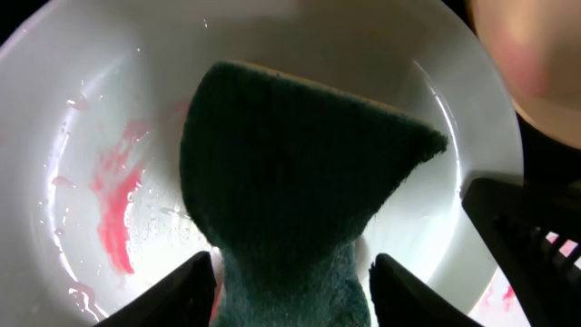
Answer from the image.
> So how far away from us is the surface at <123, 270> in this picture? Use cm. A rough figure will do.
Close to 12 cm.
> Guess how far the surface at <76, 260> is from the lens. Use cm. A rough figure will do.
Close to 11 cm.
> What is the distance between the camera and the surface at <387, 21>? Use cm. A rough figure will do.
Depth: 10 cm.
